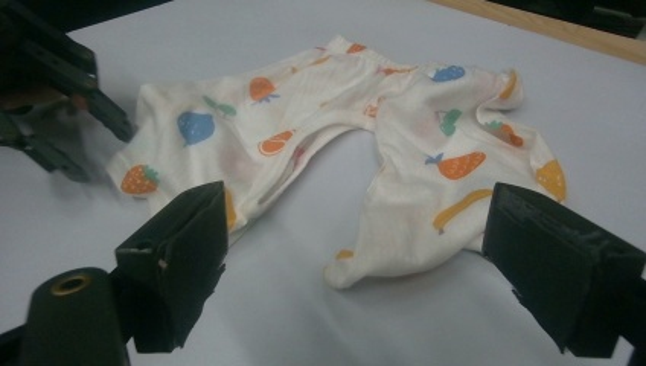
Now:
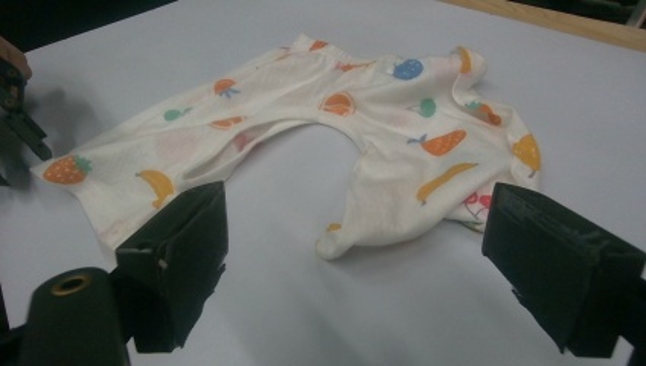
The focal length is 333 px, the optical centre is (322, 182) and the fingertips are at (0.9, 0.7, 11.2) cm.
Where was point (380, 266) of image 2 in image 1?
[392, 298]
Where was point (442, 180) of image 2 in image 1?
[461, 207]
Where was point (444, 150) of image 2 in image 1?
[461, 173]
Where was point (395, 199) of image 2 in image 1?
[411, 226]
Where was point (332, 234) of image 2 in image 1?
[343, 262]
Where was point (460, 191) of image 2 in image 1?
[480, 220]
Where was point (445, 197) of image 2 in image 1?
[464, 226]
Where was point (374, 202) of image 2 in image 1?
[388, 228]
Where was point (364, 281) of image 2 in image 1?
[375, 314]
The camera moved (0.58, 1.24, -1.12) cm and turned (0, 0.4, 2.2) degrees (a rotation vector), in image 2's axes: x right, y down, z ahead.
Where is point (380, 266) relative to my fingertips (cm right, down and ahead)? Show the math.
Same point in image 1: (392, 298)
Lens distortion: small
Without the rotation = (392, 298) rotated by (0, -0.4, -2.2) degrees = (394, 295)
Disparity in y = 295 - 266 = 29 px
Pixels from centre = 295 - 182 = 113 px
Depth = (focal length · move down - pixels from centre · move ahead) / disparity = (333 · 1.24 - 113 · (-1.12)) / 29 = (412.92 - (-126.56)) / 29 = 539.48 / 29 = 18.6 cm
Right of the camera = (x - centre x) · depth / focal length = (380 - 322) · 18.6 / 333 = 3.2 cm
Down from the camera = (y - centre y) · depth / focal length = (266 - 182) · 18.6 / 333 = 4.7 cm
From the fingertips = (right, down, depth) - fingertips = (3.2, 4.7, 18.6) - (0.9, 0.7, 11.2) = (2.3, 4.0, 7.4) cm
Between the fingers? no
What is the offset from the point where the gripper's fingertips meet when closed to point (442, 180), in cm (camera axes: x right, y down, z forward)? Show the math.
Same point in image 1: (461, 207)
Lens distortion: small
Without the rotation = (461, 207) rotated by (0, -0.4, -2.2) degrees = (459, 202)
Disparity in y = 202 - 180 = 22 px
Pixels from centre = 202 - 182 = 20 px
Depth = (focal length · move down - pixels from centre · move ahead) / disparity = (333 · 1.24 - 20 · (-1.12)) / 22 = (412.92 - (-22.4)) / 22 = 435.32 / 22 = 19.8 cm
Right of the camera = (x - centre x) · depth / focal length = (442 - 322) · 19.8 / 333 = 7.1 cm
Down from the camera = (y - centre y) · depth / focal length = (180 - 182) · 19.8 / 333 = -0.1 cm
From the fingertips = (right, down, depth) - fingertips = (7.1, -0.1, 19.8) - (0.9, 0.7, 11.2) = (6.2, -0.8, 8.6) cm
Between the fingers? no
